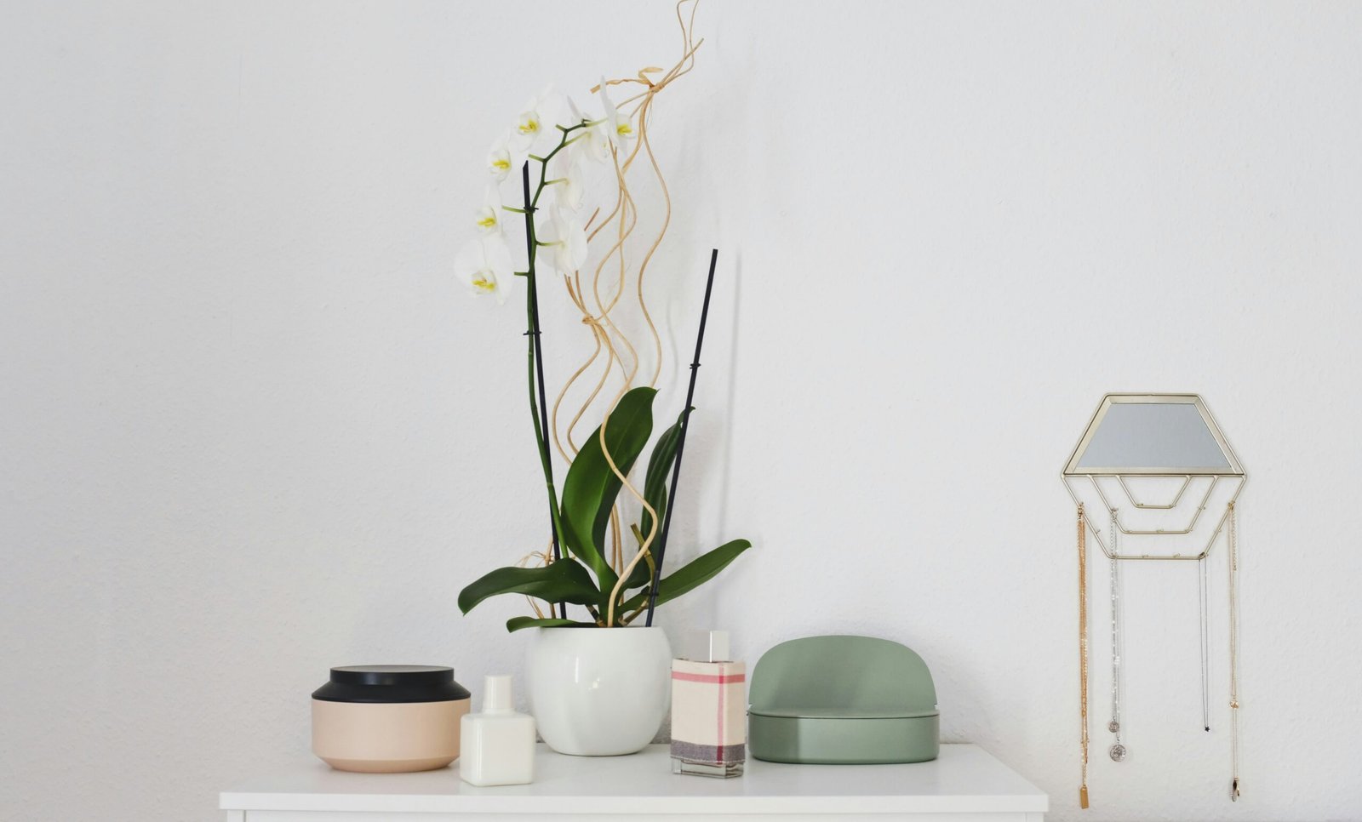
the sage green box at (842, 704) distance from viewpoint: 160 cm.
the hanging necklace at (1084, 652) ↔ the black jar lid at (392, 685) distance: 68 cm.
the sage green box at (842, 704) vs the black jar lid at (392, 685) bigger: The sage green box.
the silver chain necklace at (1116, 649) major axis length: 25 cm.
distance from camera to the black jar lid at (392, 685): 147 cm.
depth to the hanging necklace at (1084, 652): 167 cm.
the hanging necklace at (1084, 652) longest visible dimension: 30 cm.
